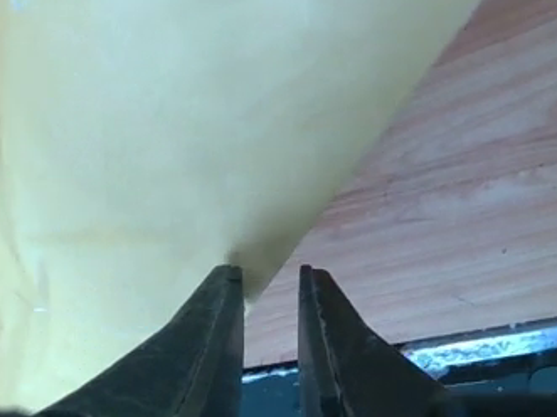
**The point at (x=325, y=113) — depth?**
about 16.4 centimetres

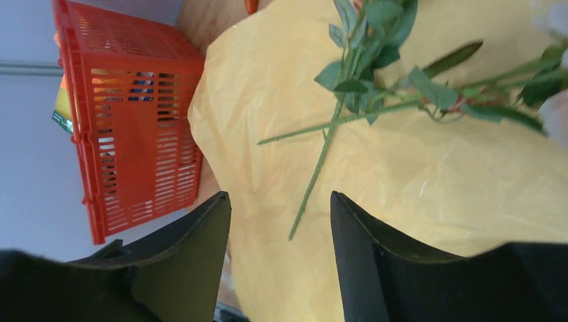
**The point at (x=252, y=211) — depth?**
about 50.9 centimetres

